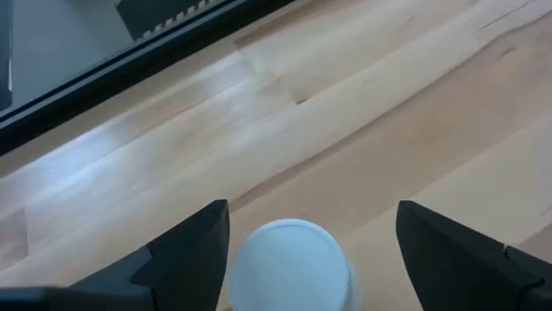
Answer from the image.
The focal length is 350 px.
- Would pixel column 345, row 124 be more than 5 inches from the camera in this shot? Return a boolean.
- true
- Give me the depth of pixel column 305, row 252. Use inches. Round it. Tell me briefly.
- Around 4 inches.
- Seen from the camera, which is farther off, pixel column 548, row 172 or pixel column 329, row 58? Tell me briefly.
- Looks like pixel column 329, row 58.
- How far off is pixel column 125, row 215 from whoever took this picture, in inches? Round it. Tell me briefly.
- 8 inches or so.
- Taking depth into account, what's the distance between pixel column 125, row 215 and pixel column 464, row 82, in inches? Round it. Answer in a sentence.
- I get 9 inches.
